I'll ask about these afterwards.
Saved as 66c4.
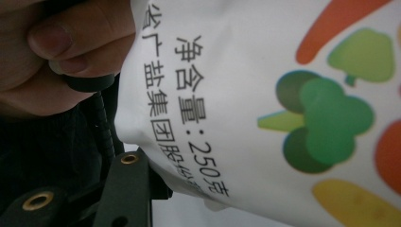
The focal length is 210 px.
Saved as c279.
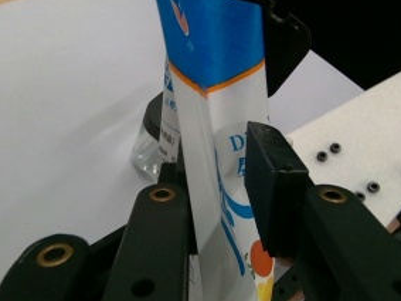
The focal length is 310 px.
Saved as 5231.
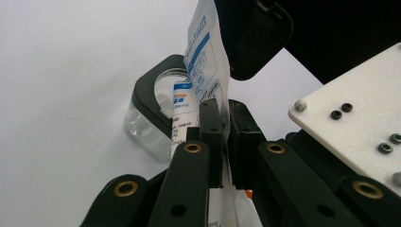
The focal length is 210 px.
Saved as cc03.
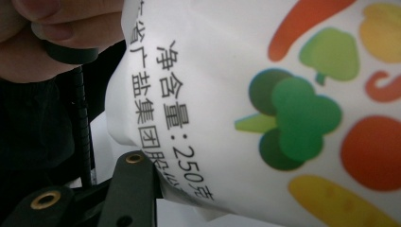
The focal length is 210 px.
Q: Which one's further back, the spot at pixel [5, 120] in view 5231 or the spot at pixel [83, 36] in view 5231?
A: The spot at pixel [83, 36] in view 5231
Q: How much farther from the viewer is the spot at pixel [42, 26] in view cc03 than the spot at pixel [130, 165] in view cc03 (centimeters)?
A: 3.3 cm
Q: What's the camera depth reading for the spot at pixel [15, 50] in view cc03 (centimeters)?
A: 12.8 cm
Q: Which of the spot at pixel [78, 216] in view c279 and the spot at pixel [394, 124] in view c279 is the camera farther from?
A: The spot at pixel [78, 216] in view c279
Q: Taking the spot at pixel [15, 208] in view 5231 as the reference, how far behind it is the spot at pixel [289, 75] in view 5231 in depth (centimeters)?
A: 25.8 cm
